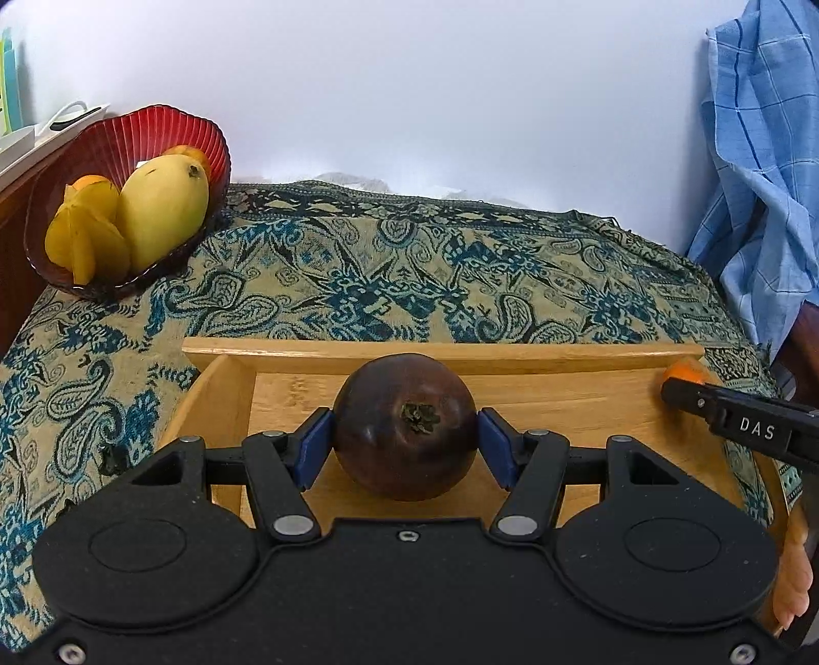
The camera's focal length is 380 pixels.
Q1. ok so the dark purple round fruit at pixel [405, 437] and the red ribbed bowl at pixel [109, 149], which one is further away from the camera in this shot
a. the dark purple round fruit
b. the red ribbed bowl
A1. b.

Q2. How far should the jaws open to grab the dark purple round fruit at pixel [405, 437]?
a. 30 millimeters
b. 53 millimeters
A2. b.

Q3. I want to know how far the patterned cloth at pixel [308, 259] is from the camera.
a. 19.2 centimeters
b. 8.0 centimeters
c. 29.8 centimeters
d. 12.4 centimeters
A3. c.

